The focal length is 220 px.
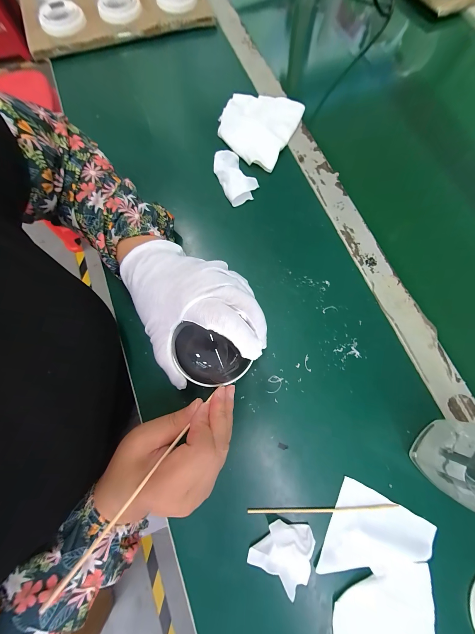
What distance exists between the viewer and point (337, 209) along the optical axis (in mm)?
310

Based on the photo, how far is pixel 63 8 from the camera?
1.344ft

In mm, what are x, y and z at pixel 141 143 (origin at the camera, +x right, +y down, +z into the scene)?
(-238, -430, 575)

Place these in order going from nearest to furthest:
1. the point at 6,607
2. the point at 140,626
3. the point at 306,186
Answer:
the point at 6,607 → the point at 306,186 → the point at 140,626

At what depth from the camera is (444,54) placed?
1.718ft

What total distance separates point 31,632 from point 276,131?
0.58 m

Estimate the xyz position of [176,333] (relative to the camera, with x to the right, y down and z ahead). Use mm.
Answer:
(-53, 15, 194)

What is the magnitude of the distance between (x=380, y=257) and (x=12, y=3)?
2.69 metres

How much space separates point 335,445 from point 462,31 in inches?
33.93

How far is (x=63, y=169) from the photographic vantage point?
22.3 cm

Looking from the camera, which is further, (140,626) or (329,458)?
(140,626)

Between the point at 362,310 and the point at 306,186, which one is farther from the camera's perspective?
the point at 306,186

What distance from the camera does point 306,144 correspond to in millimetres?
344

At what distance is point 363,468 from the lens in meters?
0.21

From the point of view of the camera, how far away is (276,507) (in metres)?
0.20

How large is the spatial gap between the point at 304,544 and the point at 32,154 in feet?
1.38

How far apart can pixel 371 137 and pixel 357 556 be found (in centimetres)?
131.3

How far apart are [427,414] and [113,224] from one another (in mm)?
369

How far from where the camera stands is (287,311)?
0.26 metres

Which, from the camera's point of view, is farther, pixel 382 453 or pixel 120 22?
pixel 120 22

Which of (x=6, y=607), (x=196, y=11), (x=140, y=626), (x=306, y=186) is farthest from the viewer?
(x=140, y=626)

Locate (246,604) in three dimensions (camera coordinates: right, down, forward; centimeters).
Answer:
(0.9, 27.0, 19.3)

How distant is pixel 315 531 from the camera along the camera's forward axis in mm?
197
